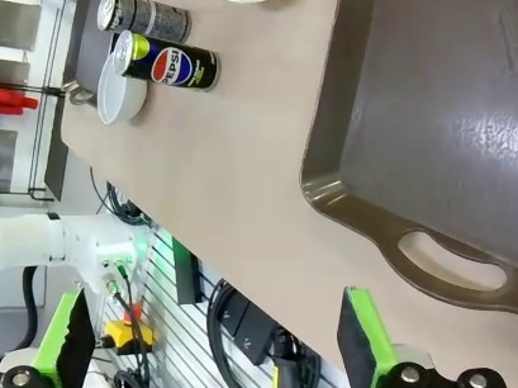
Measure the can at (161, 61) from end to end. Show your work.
Actual span ≈ 12.4 cm
Edge pixels: (115, 50), (218, 75)
Span in pixels = √((218 − 115)² + (75 − 50)²) = 106 px
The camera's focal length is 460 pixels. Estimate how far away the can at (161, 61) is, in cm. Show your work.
Distance = focal length × actual span / span in pixels = 460 × 12.4 / 106 = 53.8 cm
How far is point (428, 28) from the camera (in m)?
0.299
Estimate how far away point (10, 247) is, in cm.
86.0
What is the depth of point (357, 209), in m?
0.340
